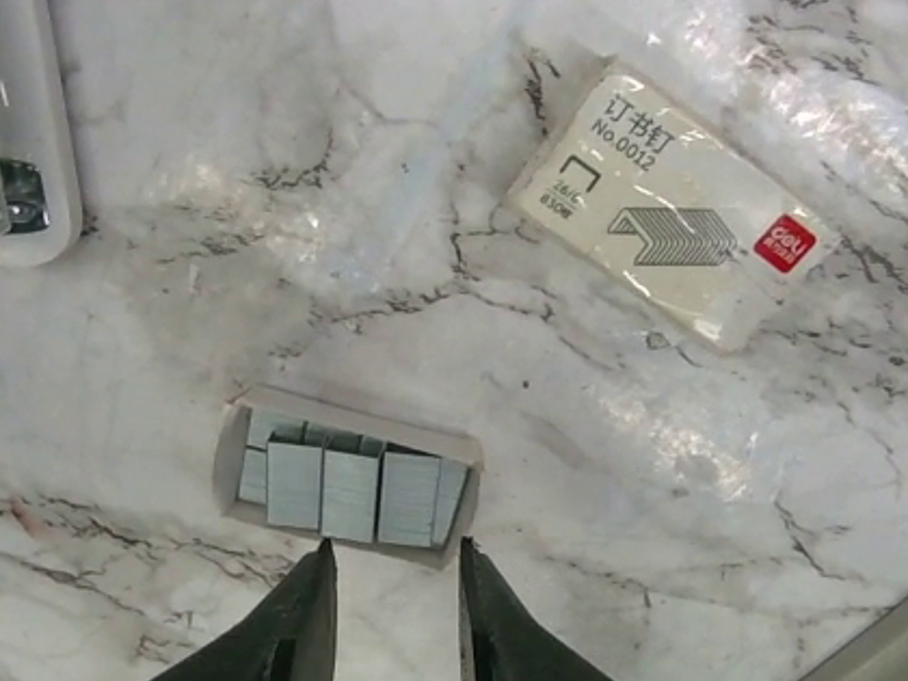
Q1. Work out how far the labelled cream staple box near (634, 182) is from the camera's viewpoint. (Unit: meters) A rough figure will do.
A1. Maybe 0.15m.

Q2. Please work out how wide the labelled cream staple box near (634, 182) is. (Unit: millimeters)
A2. 29mm wide.

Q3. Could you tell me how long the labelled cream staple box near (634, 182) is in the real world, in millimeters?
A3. 53mm or so.

